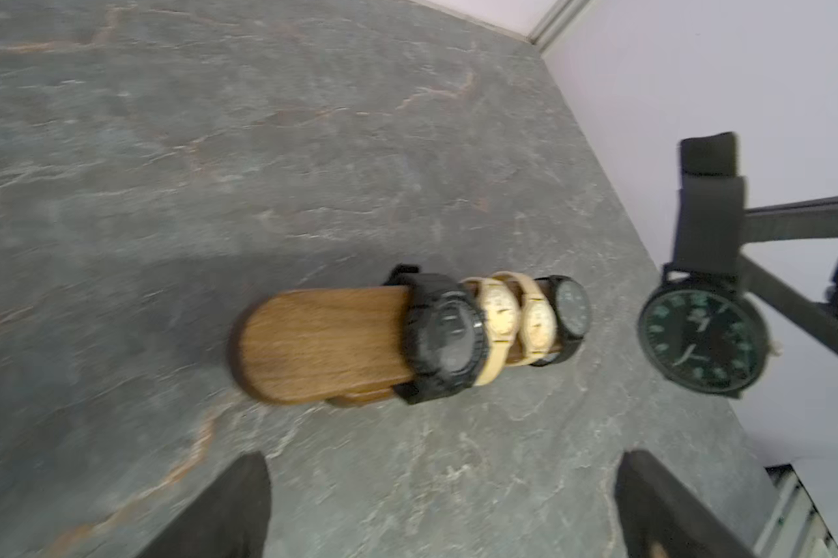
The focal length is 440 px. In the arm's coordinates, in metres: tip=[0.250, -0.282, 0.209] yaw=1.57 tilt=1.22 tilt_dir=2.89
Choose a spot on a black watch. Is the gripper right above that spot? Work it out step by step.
Black watch: at (444, 321)
Spot straight below the gripper: (221, 550)
Offset right in the picture ≈ 0.066 m
Offset up in the picture ≈ 0.093 m
Picture right, in the arm's axes = (cos(yaw), sin(yaw)) = (cos(1.57), sin(1.57)) = (0.001, 1.000)
Picture up, in the arm's axes = (-sin(yaw), cos(yaw)) = (-1.000, 0.001)
Move = offset right * picture right + offset up * picture up = 0.066 * (0.001, 1.000) + 0.093 * (-1.000, 0.001) = (-0.093, 0.066) m
Goal = tip + move = (0.250, -0.282) + (-0.093, 0.066) = (0.157, -0.216) m
Distance to move = sqrt((-0.093)^2 + 0.066^2) = 0.114 m
Lined up (within 0.02 m)? 0.114 >= 0.02, so no
